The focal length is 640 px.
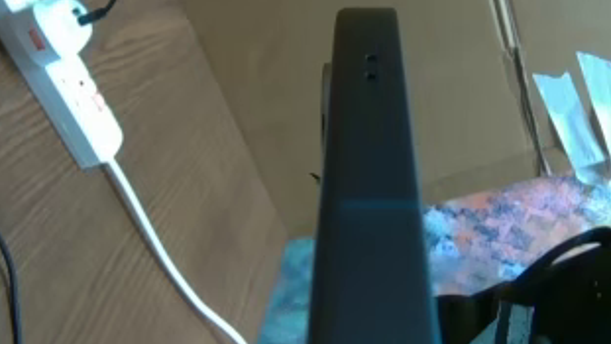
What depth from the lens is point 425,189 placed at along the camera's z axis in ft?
3.391

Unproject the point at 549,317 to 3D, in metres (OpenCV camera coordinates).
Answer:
(0.096, 0.057, 0.242)

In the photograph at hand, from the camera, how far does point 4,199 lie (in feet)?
1.715

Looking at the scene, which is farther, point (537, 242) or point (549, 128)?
point (537, 242)

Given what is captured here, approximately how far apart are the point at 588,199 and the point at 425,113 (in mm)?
314

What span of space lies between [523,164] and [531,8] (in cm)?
24.5

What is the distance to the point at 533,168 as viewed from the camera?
988 millimetres

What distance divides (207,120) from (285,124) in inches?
5.65

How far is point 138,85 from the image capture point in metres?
0.771

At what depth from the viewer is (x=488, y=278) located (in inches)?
43.74

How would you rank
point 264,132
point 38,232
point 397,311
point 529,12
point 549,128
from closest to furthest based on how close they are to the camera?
point 397,311
point 38,232
point 529,12
point 549,128
point 264,132

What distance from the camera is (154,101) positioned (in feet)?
2.613

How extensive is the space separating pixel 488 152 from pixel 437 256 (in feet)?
0.745

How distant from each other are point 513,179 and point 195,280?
53.3cm

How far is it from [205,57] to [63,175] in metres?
0.423

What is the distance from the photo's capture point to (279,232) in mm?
1069

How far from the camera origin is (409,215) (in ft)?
0.282

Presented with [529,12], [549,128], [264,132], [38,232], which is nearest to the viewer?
[38,232]

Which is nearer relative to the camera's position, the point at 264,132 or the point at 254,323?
the point at 254,323

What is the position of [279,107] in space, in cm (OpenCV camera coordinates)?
(-3.6, -10.0, 100.6)

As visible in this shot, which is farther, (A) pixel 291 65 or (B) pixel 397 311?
(A) pixel 291 65

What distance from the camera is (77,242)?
589mm

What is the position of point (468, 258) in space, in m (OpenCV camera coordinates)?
(0.289, 0.153, 1.102)
